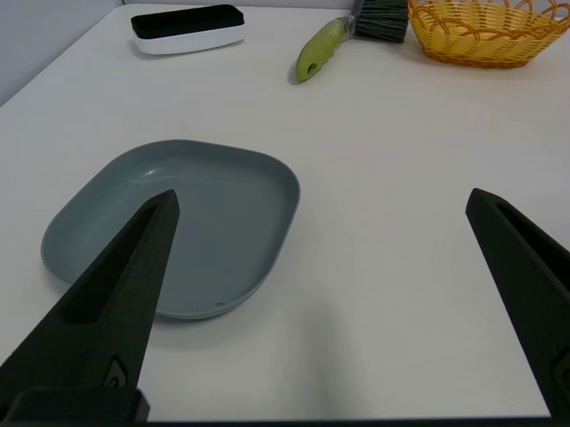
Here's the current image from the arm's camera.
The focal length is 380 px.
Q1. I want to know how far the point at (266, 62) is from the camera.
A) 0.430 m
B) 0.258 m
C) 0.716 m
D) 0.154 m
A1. A)

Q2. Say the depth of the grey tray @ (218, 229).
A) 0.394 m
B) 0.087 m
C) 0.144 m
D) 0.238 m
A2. D)

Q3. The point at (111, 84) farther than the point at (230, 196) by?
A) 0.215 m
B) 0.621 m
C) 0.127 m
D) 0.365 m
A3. C)

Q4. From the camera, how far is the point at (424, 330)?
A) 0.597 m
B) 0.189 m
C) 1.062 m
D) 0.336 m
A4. B)

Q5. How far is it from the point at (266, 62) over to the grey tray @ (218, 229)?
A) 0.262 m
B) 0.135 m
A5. A)

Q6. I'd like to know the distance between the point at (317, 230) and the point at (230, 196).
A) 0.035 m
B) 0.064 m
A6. B)

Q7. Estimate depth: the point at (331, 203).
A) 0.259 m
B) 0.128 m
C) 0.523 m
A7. A)

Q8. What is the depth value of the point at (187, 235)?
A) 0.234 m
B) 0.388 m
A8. A)

